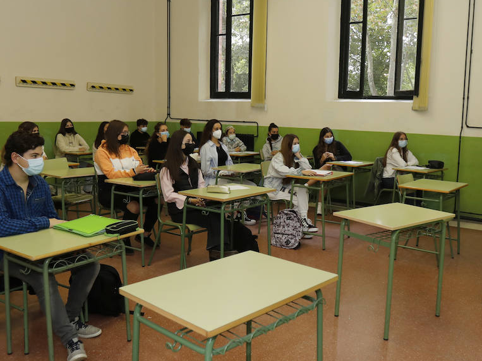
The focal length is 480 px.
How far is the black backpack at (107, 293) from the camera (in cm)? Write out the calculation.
Endpoints: (105, 264), (105, 316)
Physical size ≈ 32.8 cm
Size in pixels = 316 - 264 = 52 px
Distance = focal length * physical size / size in pixels = 480 * 32.8 / 52 = 302.8 cm
